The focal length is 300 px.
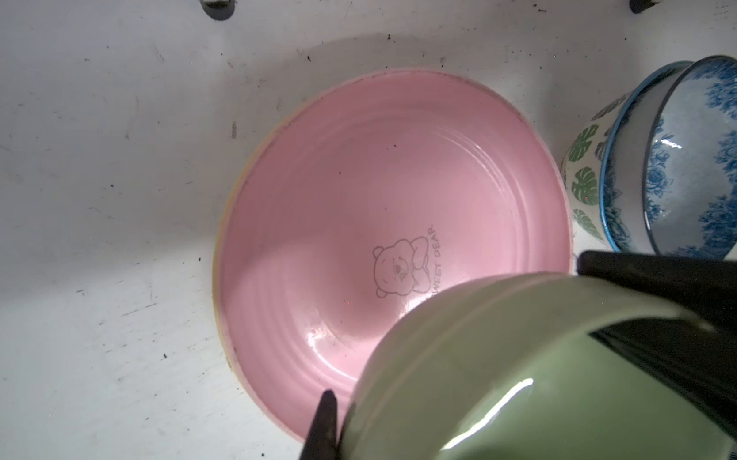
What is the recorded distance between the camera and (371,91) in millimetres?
145

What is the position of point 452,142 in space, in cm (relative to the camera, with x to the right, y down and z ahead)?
(4.8, -4.7, 17.6)

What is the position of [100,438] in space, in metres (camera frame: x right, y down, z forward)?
(-0.152, 0.110, 0.159)

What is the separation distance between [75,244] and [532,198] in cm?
25.5

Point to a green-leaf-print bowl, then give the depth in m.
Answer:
(586,167), 0.199 m

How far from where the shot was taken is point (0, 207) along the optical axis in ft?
0.436

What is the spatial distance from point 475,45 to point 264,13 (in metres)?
0.135

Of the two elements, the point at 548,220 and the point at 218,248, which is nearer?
the point at 218,248

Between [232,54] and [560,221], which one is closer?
[232,54]

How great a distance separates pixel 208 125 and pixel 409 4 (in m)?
0.138

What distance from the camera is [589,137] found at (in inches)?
7.95

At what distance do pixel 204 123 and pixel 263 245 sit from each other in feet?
0.235

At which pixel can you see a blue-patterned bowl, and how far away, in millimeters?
(700, 157), 223 millimeters

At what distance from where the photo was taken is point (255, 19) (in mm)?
159

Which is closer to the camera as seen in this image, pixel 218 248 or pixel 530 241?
pixel 218 248

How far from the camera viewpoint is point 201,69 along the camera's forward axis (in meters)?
0.153

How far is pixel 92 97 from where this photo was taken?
14.0 cm

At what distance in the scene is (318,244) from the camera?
0.535ft

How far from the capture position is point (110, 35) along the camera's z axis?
0.456 feet

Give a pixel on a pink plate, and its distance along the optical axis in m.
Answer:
[364,194], 0.169 m
